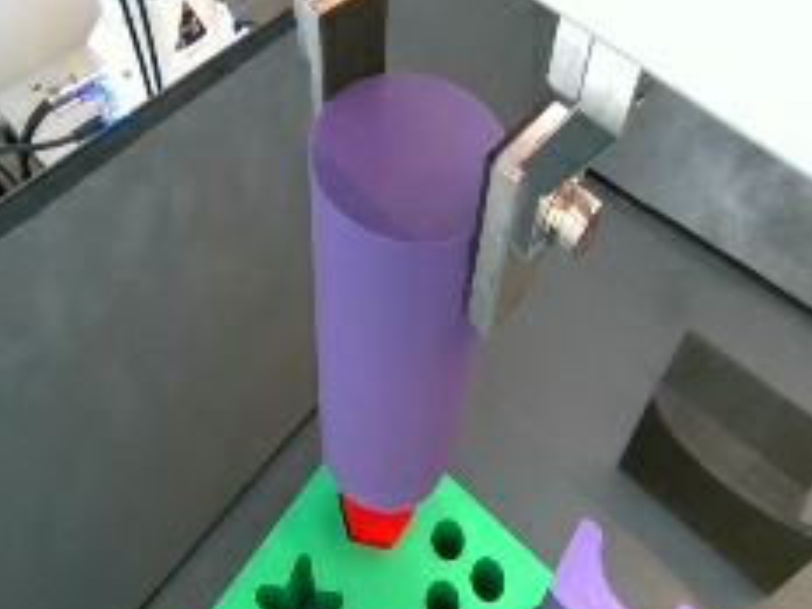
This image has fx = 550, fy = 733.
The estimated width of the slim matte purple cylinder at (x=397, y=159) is 0.039 m.
